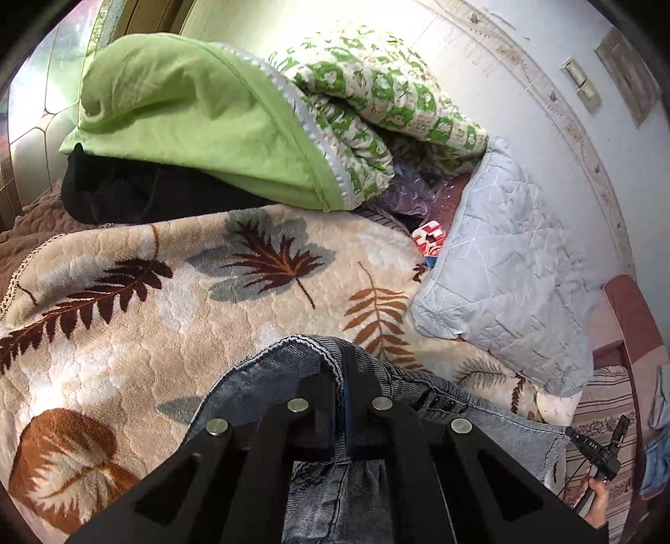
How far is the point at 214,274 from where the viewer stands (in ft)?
0.782

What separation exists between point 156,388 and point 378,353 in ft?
0.765

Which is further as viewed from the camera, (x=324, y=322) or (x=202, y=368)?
(x=324, y=322)

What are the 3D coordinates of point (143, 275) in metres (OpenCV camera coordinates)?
(-0.176, -0.011, 0.190)

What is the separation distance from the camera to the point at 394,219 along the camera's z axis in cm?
44.1

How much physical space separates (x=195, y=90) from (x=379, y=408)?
0.277 metres

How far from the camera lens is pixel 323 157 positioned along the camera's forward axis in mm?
247

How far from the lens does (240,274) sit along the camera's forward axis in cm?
25.5

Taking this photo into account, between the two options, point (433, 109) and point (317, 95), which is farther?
point (433, 109)

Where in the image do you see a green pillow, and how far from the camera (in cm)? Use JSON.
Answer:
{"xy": [197, 126], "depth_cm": 18.7}

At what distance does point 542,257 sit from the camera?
0.376 metres

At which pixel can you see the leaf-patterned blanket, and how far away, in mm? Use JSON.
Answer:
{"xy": [176, 318], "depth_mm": 194}

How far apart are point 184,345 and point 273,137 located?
0.207 m

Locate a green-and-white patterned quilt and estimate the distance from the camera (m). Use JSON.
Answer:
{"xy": [377, 113], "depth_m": 0.276}

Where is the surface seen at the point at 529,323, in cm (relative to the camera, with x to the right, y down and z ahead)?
(34.6, 6.2, 35.5)

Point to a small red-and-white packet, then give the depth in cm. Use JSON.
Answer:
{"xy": [428, 242], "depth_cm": 46.9}

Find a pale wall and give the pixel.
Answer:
[503,75]

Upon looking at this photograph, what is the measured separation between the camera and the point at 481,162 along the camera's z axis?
386 mm

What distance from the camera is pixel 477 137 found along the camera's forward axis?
343mm

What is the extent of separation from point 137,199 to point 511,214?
52.5cm

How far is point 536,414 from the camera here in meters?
0.448

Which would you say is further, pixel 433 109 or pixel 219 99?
pixel 433 109
